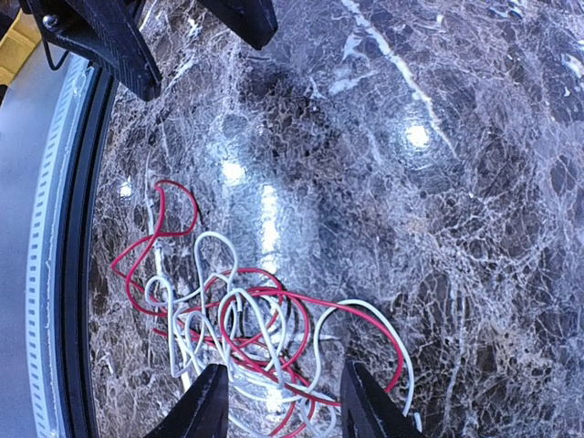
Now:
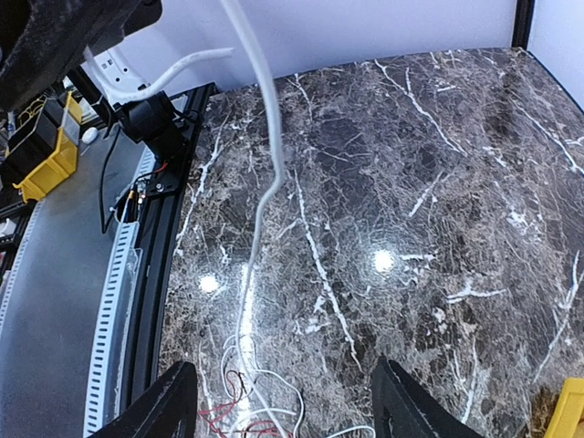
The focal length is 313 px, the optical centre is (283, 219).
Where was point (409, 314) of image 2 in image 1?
[524, 58]
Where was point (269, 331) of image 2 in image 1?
[260, 104]
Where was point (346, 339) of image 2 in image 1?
[414, 97]
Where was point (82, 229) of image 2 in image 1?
[40, 84]
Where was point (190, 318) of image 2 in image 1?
[138, 124]
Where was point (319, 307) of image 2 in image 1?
[353, 49]
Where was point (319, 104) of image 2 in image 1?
out of view
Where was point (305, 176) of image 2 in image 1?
out of view
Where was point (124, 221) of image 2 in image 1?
hidden
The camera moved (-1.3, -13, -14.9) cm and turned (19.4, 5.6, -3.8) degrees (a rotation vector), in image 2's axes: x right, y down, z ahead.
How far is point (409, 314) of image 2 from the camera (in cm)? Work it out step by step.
Match in image 1: (524, 58)
Lens distortion: too large to triangulate
Depth: about 29.6 cm
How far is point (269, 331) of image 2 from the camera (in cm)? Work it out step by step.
Match in image 1: (260, 104)
Lens distortion: too large to triangulate
Depth: about 32.9 cm
